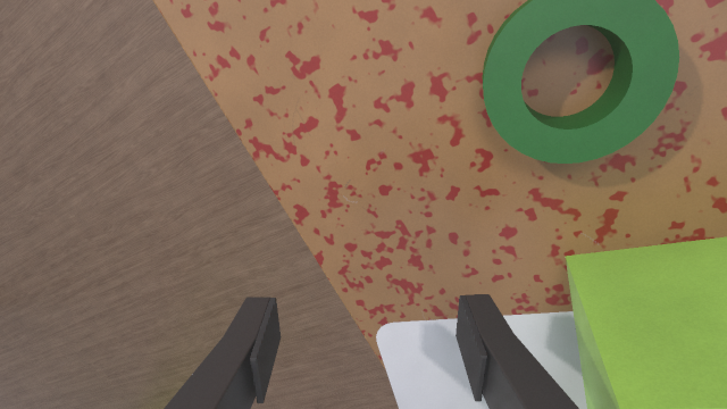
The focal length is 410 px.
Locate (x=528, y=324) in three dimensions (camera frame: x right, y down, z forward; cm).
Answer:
(7.8, 5.7, 19.4)

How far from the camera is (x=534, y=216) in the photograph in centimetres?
17.2

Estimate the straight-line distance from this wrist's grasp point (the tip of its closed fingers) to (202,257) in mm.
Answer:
1505

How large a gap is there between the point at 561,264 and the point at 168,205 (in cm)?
149.5

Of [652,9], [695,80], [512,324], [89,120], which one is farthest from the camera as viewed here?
[89,120]

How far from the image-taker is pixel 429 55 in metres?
0.156

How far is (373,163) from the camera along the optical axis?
180 millimetres

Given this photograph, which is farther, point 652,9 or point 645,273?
point 645,273

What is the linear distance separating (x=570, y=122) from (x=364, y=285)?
0.120 meters

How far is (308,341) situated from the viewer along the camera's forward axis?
1.568m

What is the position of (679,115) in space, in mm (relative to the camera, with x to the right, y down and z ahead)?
(111, -31, 144)

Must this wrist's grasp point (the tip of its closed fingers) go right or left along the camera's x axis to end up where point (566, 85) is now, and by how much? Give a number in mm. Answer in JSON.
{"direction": "right", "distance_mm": 72}

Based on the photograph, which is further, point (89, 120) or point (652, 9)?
point (89, 120)

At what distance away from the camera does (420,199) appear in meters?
0.181

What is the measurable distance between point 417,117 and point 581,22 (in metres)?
0.064

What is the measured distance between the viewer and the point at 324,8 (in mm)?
158

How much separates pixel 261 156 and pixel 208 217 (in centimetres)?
133.9

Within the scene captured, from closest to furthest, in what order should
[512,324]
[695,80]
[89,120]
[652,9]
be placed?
[652,9], [695,80], [512,324], [89,120]

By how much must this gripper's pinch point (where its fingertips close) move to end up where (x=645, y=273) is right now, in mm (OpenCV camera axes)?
(102, -15, 5)

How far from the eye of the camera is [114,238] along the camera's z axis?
1.592 m

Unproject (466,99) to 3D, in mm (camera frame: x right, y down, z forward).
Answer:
(40, -41, 159)

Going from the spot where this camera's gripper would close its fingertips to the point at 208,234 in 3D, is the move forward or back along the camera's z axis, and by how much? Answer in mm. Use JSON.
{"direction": "forward", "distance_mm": 1321}

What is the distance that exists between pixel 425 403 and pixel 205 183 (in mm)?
1290

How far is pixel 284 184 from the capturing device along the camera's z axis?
0.640ft

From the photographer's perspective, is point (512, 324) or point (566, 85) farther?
point (512, 324)

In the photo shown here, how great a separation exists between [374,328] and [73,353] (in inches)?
93.01

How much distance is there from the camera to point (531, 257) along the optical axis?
180 mm
